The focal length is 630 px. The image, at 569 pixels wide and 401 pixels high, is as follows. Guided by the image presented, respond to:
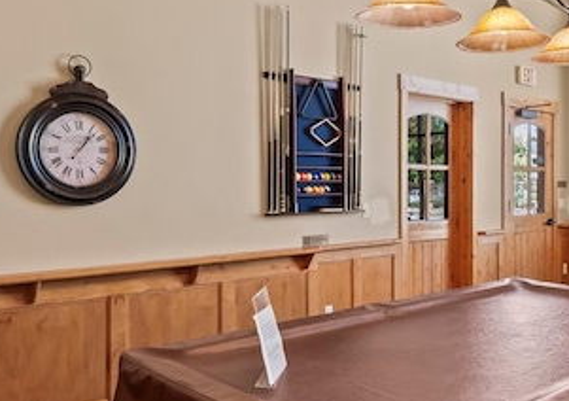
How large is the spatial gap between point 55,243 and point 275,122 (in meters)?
1.52

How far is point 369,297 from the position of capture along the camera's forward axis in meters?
4.78

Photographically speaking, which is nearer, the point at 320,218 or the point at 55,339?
the point at 55,339

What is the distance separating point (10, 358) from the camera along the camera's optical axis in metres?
3.24

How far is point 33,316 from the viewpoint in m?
3.31

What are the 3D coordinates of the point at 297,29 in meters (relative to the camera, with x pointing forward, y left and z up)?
(4.32, -0.11, 1.16)

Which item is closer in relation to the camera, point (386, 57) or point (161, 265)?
point (161, 265)

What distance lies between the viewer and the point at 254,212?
13.5ft

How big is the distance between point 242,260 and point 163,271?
1.67 feet

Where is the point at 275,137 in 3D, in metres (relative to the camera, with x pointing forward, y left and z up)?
(4.14, 0.04, 0.41)

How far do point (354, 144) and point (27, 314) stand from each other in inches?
94.6

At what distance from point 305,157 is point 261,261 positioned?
0.78m

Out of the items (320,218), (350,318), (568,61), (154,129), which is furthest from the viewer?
(320,218)

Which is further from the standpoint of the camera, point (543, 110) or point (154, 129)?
point (543, 110)

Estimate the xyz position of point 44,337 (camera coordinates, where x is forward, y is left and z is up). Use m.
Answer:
(3.34, 1.19, -0.70)

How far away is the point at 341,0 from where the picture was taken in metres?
4.57

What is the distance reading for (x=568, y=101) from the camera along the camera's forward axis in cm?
672

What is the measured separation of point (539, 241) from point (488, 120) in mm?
1514

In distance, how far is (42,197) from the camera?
3.35 m

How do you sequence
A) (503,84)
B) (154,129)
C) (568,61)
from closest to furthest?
(568,61) < (154,129) < (503,84)

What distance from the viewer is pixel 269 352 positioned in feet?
5.77

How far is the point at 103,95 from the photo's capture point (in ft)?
11.4

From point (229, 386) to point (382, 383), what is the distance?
42 cm
